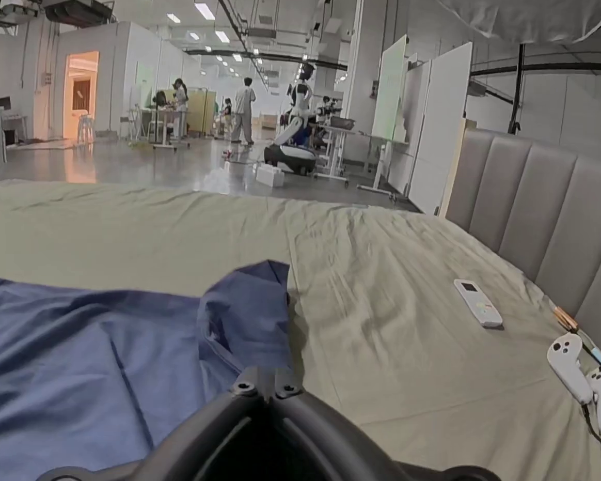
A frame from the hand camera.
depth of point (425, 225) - 91 centimeters
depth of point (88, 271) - 38 centimeters
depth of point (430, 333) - 40 centimeters
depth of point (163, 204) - 71 centimeters
